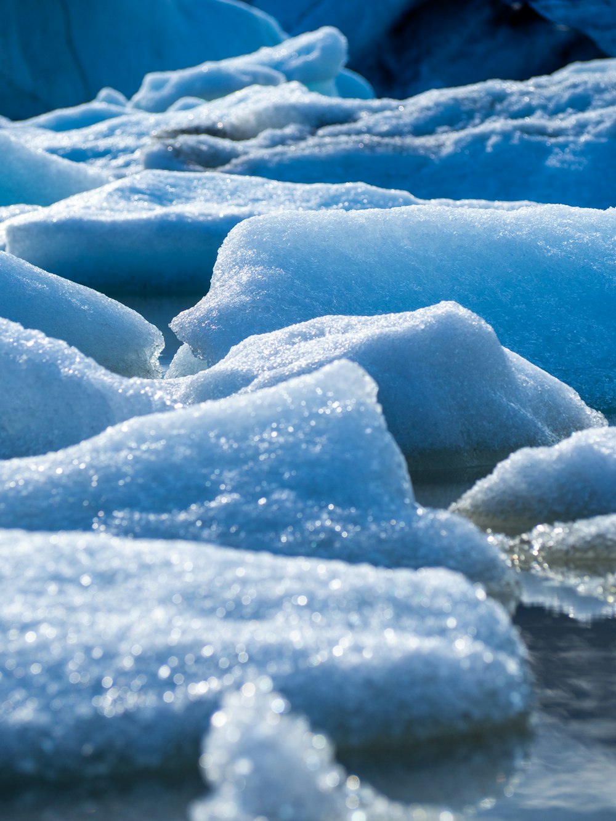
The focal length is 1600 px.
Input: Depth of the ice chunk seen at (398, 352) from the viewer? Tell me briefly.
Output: 3.73 m.
